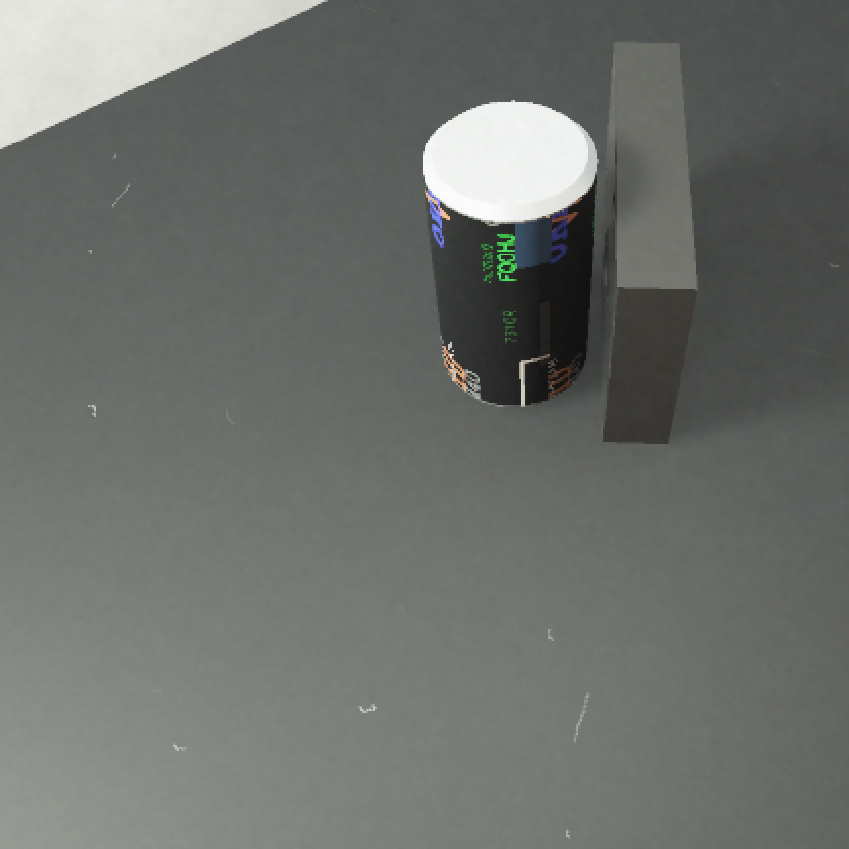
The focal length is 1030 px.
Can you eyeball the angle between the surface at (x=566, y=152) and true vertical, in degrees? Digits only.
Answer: 90
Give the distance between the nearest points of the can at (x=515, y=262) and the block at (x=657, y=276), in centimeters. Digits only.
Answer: 0.8
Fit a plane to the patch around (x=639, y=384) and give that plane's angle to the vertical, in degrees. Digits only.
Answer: 0
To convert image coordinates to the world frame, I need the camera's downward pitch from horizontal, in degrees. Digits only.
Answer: 55
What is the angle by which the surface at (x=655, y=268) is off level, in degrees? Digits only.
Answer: 0
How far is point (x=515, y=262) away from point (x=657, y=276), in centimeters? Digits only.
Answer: 5.3
